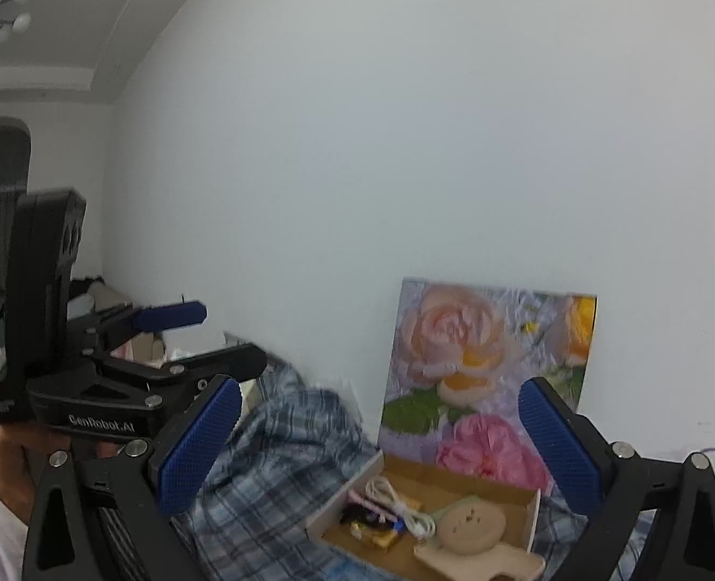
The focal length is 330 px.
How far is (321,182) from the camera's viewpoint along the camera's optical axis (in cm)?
61.4

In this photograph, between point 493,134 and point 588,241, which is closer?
point 588,241

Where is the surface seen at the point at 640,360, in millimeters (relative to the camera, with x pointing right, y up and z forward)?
(383, -99, 317)

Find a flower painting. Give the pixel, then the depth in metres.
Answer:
(486, 380), 0.416 metres

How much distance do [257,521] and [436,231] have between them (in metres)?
0.491

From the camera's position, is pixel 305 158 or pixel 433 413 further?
pixel 305 158

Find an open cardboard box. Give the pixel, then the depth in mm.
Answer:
(533,511), 290 mm

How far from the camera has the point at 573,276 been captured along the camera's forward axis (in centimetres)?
37.0

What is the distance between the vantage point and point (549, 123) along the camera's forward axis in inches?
14.11

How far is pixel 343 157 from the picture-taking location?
0.575m

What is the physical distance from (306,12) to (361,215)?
578mm

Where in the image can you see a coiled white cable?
(394, 502)

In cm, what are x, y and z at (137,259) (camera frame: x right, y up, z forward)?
(-111.7, 14.6, 139.1)

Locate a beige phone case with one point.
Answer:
[492, 574]

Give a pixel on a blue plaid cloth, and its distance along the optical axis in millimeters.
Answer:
(267, 486), 391 millimeters

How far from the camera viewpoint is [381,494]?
0.367 meters

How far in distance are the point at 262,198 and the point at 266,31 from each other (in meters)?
0.512

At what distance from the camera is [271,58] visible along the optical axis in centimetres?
67.9

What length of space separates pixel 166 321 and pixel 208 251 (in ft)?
2.500

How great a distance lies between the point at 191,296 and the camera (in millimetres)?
1004

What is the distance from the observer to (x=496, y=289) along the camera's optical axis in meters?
0.424

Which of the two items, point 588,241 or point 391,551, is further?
point 588,241
